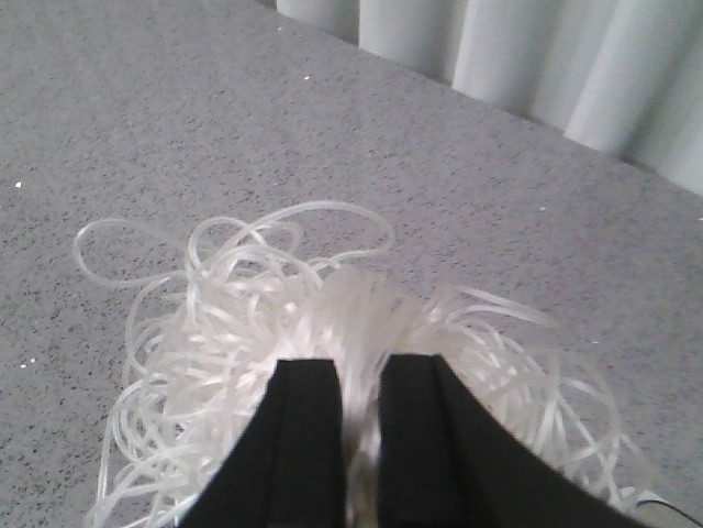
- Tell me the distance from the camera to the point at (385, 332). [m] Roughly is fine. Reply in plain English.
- I'd estimate 0.13 m.
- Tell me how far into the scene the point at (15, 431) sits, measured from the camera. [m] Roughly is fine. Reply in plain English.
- Estimated at 0.35 m.
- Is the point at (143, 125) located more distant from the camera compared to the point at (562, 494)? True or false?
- True
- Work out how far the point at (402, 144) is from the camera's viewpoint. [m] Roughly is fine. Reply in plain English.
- The point at (402, 144) sits about 0.53 m away.
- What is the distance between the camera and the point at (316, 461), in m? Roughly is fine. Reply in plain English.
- That's 0.08 m.
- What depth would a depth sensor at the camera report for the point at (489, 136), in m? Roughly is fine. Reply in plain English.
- Roughly 0.54 m.
